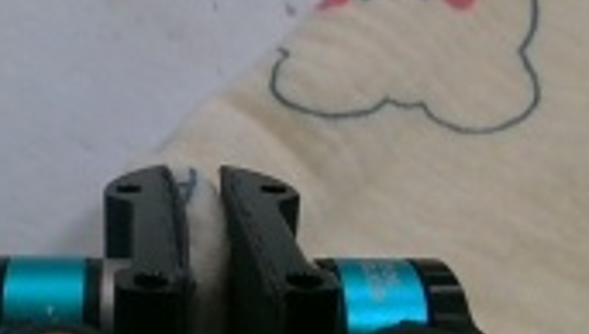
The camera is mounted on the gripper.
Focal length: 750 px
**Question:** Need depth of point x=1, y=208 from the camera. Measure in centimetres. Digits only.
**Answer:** 12.5

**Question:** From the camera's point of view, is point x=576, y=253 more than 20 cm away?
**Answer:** no

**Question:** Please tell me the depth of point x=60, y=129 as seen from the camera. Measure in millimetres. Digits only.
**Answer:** 137

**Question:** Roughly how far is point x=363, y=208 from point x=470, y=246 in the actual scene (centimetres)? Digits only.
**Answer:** 1.7

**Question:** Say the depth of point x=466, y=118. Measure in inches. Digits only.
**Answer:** 5.4

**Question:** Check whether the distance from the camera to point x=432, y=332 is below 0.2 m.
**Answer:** yes

